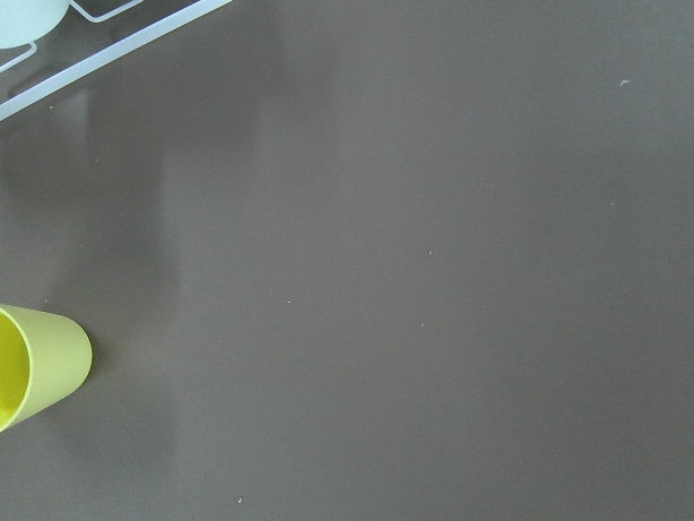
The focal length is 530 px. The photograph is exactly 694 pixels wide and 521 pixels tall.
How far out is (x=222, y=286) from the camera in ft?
1.165

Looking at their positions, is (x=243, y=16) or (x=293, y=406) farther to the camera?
(x=243, y=16)

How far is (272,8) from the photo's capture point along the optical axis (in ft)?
1.217

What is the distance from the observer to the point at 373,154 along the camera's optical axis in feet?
1.180

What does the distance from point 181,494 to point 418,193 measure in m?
0.254

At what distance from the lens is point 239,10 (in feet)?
1.219

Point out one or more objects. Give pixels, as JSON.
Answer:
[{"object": "yellow cup", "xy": [27, 365]}]

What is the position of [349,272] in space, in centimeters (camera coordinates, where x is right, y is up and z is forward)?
(0.2, -0.8, 35.3)

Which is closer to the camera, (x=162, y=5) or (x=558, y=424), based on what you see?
(x=558, y=424)

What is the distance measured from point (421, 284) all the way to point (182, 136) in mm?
193

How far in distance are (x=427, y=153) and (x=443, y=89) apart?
0.150 feet

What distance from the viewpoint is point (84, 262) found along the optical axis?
0.359 metres

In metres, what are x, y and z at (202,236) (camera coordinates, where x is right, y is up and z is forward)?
(-0.098, 0.016, 0.358)

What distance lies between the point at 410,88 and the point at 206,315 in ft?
0.685

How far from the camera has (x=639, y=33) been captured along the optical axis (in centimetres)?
36.1

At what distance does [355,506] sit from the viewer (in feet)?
1.115

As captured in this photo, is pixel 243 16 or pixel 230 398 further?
pixel 243 16

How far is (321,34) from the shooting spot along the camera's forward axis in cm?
36.8
